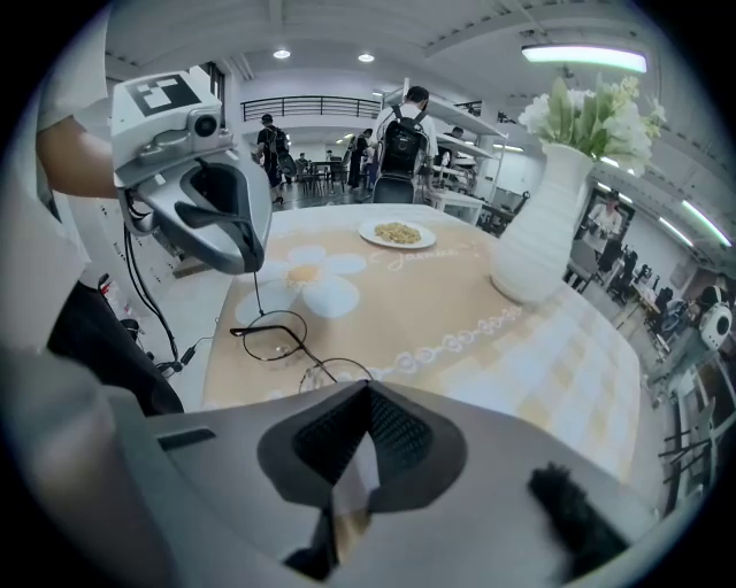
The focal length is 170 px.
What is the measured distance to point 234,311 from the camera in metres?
0.160

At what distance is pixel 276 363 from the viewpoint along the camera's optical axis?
0.123 meters

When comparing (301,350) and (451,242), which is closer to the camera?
(301,350)

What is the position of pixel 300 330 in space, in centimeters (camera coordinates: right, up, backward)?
(-6.6, -3.2, -15.1)

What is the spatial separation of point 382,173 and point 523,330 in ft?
4.440

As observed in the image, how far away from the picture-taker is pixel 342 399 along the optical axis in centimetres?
8.5

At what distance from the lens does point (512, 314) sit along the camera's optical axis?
7.17 inches

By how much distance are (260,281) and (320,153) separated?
520.0 cm

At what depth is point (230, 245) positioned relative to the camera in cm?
7.9

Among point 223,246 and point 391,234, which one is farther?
point 391,234

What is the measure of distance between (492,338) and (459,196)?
1.857m

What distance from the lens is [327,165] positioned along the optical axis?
3283 millimetres

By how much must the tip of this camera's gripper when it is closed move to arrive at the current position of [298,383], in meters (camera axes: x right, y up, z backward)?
(-0.047, -0.012, -0.007)

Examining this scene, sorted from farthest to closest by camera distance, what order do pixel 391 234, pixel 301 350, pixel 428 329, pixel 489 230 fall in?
pixel 489 230, pixel 391 234, pixel 428 329, pixel 301 350

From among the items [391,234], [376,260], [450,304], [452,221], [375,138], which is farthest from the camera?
[375,138]

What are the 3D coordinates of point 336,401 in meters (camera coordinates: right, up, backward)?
(-0.019, -0.055, -0.080)

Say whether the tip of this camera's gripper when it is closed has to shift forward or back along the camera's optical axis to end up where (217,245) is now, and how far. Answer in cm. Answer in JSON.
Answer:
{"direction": "back", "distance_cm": 3.2}

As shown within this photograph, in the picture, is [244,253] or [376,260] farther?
[376,260]

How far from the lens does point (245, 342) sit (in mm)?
134

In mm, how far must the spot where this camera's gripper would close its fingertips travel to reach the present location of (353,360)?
27

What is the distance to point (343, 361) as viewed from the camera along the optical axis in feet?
0.430

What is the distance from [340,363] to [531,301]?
9.70 inches

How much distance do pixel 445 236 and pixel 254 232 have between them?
0.385 meters

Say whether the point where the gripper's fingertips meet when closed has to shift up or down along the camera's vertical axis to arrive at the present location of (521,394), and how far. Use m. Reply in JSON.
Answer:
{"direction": "down", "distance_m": 0.031}

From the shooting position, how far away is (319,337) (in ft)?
0.482

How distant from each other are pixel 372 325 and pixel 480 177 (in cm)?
343.0

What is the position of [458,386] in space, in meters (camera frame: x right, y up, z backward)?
(0.067, -0.071, -0.117)
